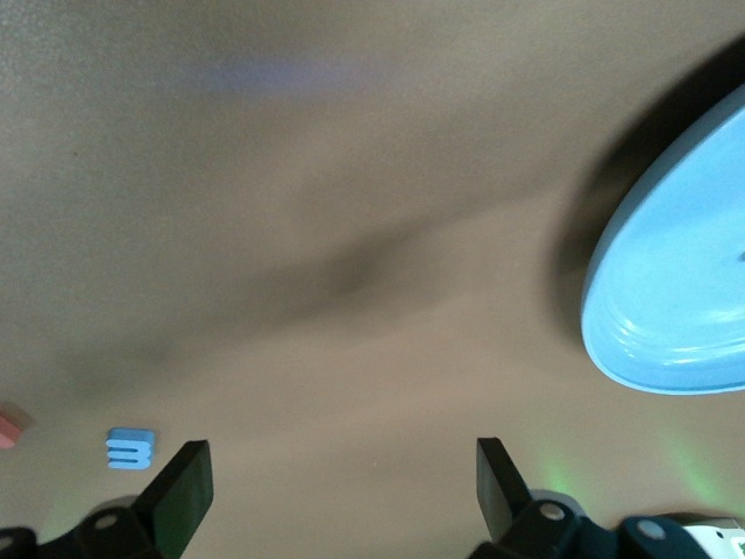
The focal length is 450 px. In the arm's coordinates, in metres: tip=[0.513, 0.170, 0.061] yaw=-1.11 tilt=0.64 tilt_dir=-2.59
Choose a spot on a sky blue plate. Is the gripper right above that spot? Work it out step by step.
Sky blue plate: pixel (675, 304)
Spot straight below the gripper: (340, 314)
Offset right in the image: about 0.167 m
Offset up in the image: about -0.005 m, after correcting for the viewing angle (in raw pixels, the point is above the landing spot)
Image right, in the arm's axes = (cos(yaw), sin(yaw)) = (cos(-1.11), sin(-1.11)) = (0.445, -0.896)
Image up, in the arm's axes = (-sin(yaw), cos(yaw)) = (0.896, 0.445)
Move = offset right * image right + offset up * image up = 0.167 * (0.445, -0.896) + (-0.005) * (0.896, 0.445) = (0.070, -0.152) m
Goal = tip + move = (0.513, 0.170) + (0.070, -0.152) = (0.583, 0.018) m
Length of the move = sqrt(0.070^2 + (-0.152)^2) = 0.167 m
Lined up (within 0.02 m)? 0.167 >= 0.02, so no
